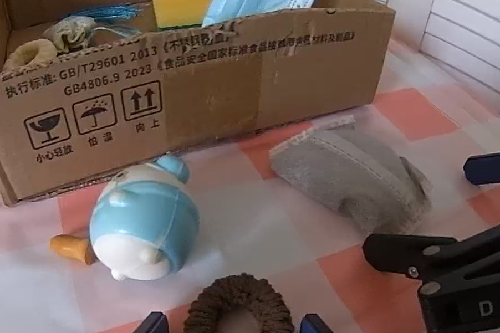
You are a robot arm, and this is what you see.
With pixel columns counted from the left edge, is the centre column minus the pale blue plush toy's column positive or negative?
A) negative
B) positive
Answer:
B
Pick the item nearer the photo's left edge: the yellow sponge or the cream scrunchie?
A) the yellow sponge
B) the cream scrunchie
Answer:
B
Suppose a depth sensor read the cream scrunchie as exactly as far away as the pale blue plush toy, and the reading for the pale blue plush toy was accurate. Was the reading for the cream scrunchie too high or too low?
A) too high
B) too low
Answer:
B
In a list sorted by decreasing x-coordinate, would an object exactly at the image centre come after or before the cream scrunchie?
A) before
B) after
Answer:
A
If the left half of the photo were blacked out, could you still see the pale blue plush toy?
A) no
B) yes
Answer:
A
